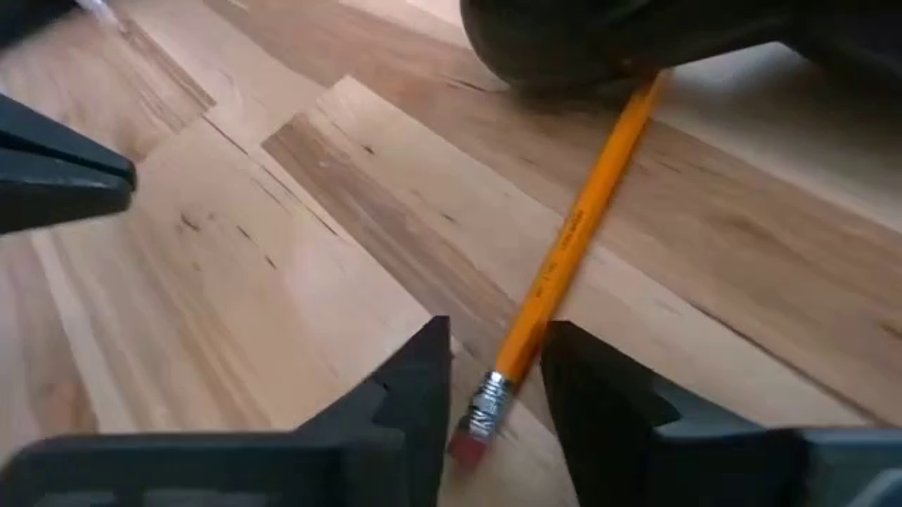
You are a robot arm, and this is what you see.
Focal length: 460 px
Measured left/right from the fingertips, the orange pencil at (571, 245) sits 13 millimetres right.
